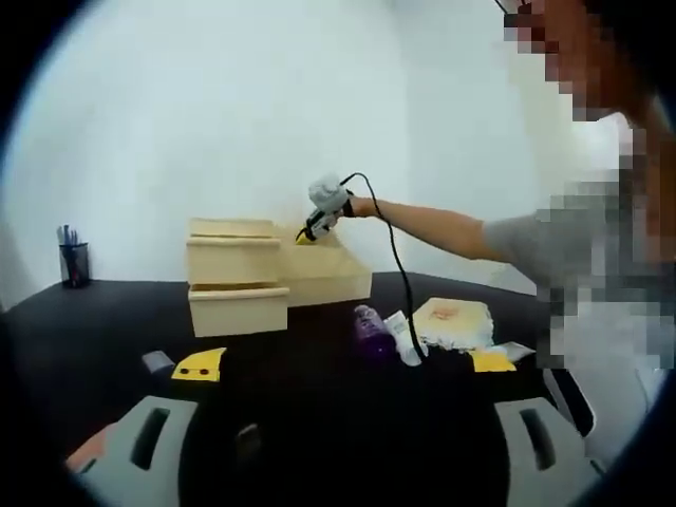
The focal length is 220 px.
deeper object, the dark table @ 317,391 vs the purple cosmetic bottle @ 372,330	purple cosmetic bottle
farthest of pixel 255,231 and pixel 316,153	pixel 316,153
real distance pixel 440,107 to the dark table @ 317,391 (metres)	0.92
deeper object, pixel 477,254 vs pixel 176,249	pixel 176,249
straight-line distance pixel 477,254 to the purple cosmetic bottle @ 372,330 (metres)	0.24
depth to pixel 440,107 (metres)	0.66
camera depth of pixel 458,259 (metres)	0.67
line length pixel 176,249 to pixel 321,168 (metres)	0.47
